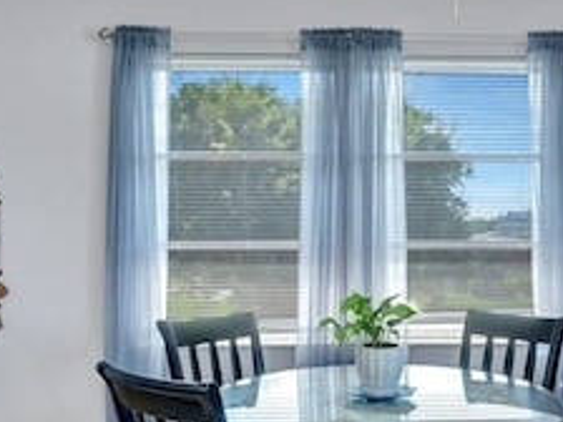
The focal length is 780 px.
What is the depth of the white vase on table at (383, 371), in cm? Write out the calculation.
Edges: (381, 344), (381, 398)
Physical size ≈ 17.3 cm
Size in the image = 398 - 344 = 54 px
Distance = focal length · physical size / size in the image = 780 · 17.3 / 54 = 249.9 cm
